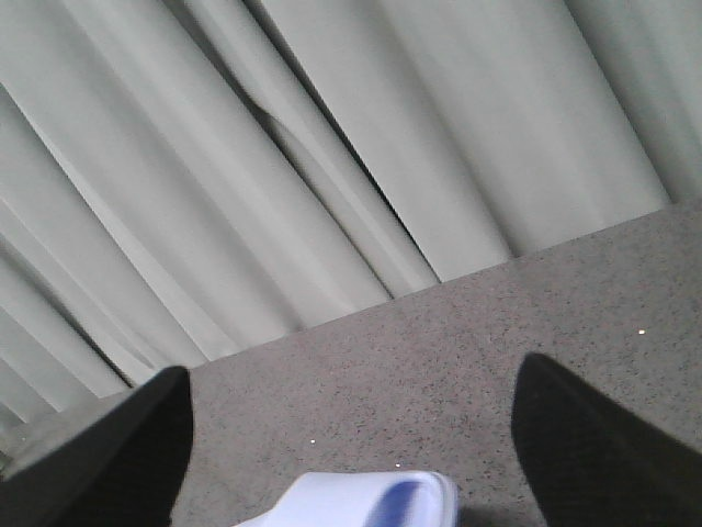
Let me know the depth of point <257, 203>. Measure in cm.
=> 72 centimetres
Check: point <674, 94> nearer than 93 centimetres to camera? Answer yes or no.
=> Yes
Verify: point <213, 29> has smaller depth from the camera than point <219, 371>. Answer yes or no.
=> Yes
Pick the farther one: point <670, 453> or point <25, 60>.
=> Point <25, 60>
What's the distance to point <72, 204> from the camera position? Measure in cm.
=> 82 centimetres
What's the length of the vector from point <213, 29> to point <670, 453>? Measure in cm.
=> 63 centimetres
